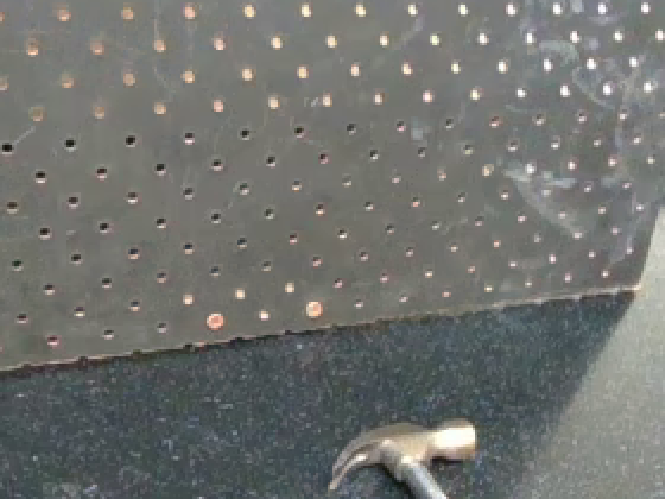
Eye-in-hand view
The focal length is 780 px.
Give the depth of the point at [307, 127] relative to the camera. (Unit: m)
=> ~0.351 meters
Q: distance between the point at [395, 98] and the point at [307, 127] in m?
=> ~0.044 meters
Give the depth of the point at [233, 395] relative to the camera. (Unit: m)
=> ~0.340 meters
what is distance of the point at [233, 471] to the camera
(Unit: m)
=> ~0.298 meters
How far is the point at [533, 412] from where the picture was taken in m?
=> ~0.362 meters
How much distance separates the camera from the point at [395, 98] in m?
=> ~0.366 meters
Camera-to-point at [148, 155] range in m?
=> ~0.323 meters
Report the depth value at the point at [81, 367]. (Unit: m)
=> ~0.340 meters
